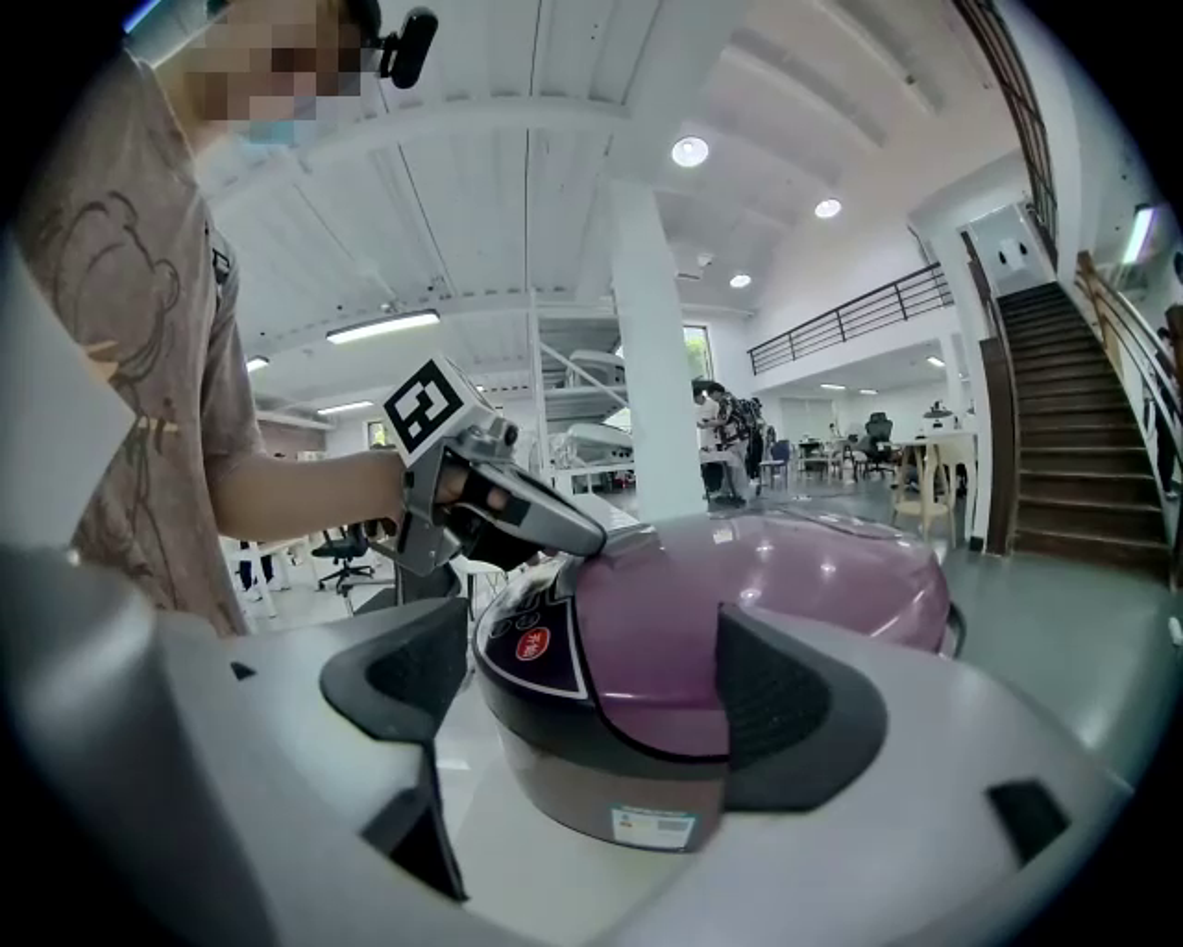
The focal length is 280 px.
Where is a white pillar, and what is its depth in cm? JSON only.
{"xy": [647, 300], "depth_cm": 123.4}
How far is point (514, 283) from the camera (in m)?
2.504
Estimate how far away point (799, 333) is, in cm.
551.7
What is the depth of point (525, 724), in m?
0.111
